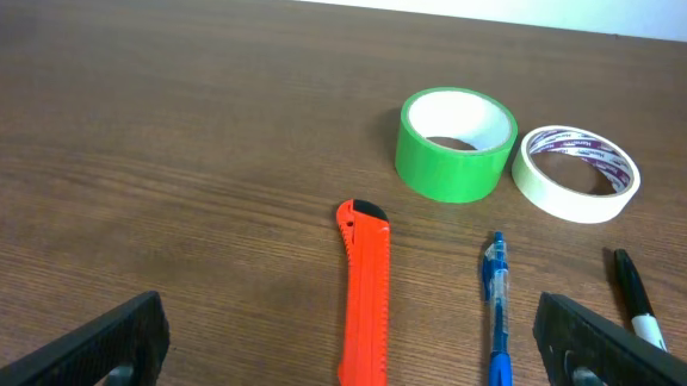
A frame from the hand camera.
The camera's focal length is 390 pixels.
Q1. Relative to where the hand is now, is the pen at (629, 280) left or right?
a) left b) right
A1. b

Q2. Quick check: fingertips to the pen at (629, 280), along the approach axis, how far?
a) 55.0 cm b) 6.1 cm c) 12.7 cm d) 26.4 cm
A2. c

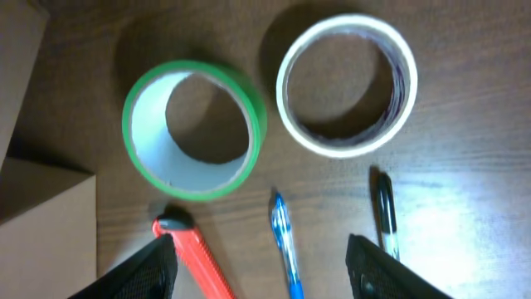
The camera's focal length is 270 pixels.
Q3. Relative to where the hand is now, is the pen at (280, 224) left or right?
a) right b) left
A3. a

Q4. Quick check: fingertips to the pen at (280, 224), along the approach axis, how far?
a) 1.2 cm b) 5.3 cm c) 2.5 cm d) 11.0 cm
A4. d

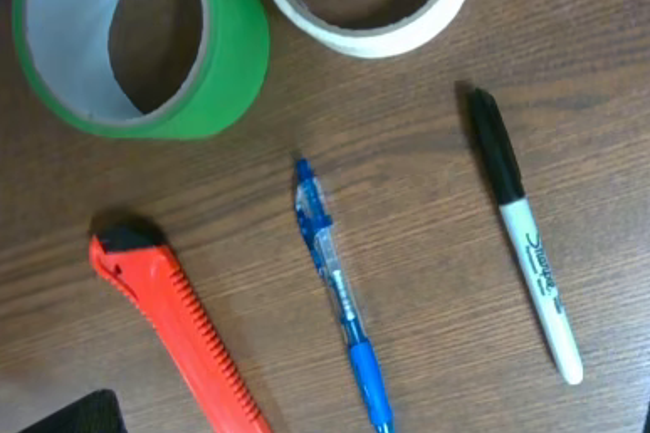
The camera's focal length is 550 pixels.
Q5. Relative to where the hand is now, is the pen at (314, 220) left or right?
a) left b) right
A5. a

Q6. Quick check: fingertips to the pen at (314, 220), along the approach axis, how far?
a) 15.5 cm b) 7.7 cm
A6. a

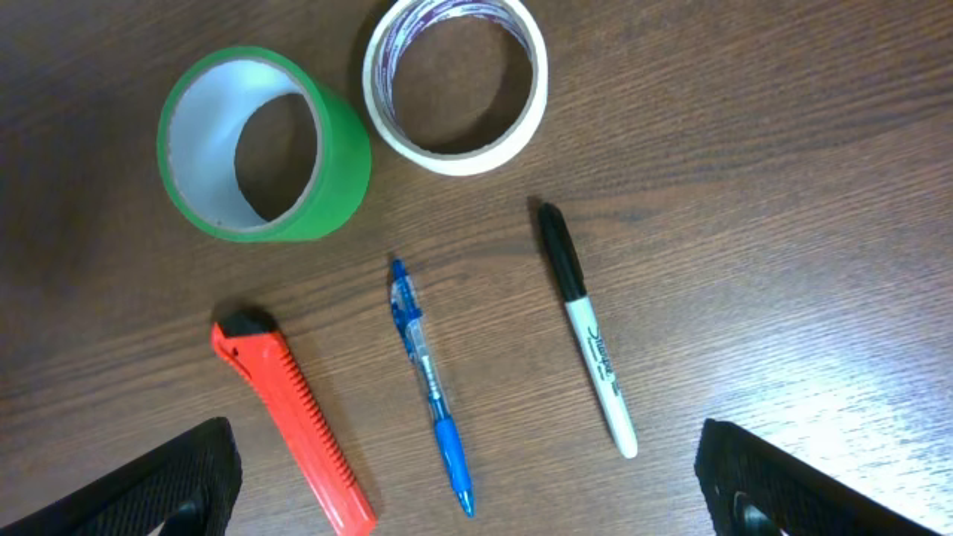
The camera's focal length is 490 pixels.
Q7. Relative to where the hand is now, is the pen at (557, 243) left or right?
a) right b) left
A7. a

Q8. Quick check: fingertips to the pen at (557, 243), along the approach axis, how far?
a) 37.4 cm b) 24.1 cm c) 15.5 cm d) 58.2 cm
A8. c

